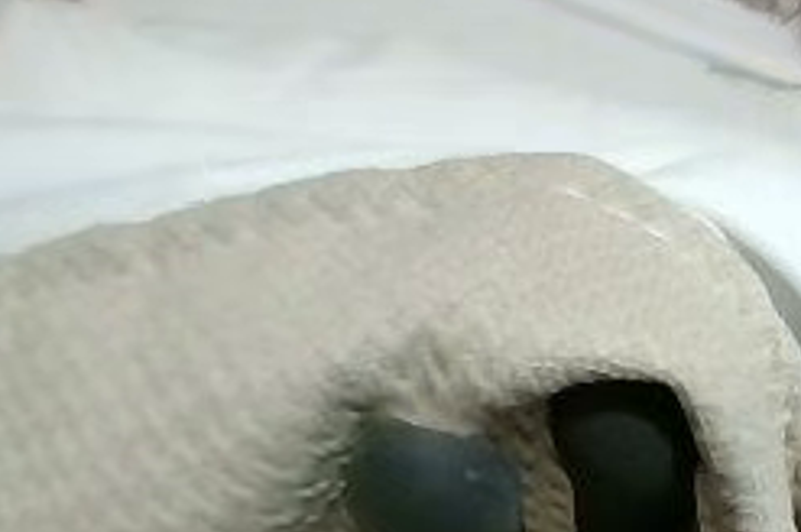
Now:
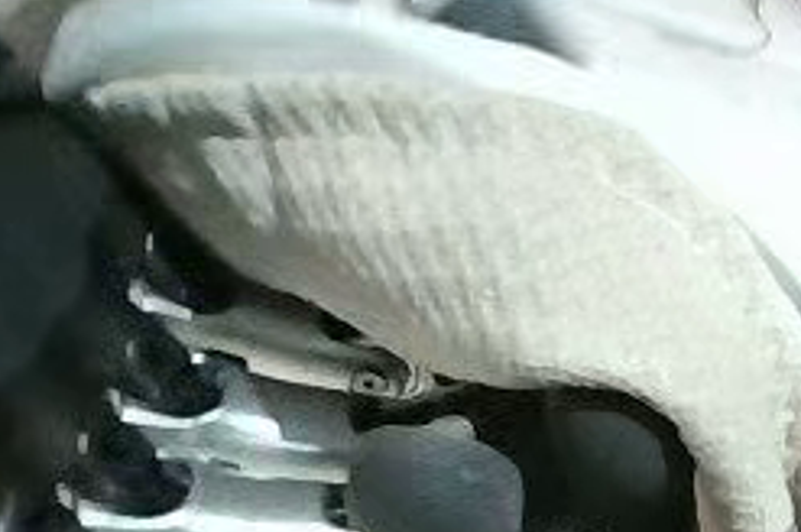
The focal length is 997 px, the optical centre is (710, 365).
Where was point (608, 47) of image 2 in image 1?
[647, 73]
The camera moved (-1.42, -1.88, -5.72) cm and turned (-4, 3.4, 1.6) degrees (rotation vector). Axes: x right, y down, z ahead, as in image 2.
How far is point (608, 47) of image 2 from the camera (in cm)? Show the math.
Match in image 1: (647, 73)
Lens distortion: small
Without the rotation = (647, 73) rotated by (4, -3.4, -1.6) degrees = (576, -3)
Disparity in y = -3 - 47 = -50 px
Pixels from centre = -3 - 365 = -368 px
Depth = (focal length * move down - pixels from centre * move ahead) / disparity = (997 * (-1.88) - (-368) * (-5.72)) / (-50) = (-1874.36 - 2104.96) / (-50) = -3979.32 / (-50) = 79.6 cm
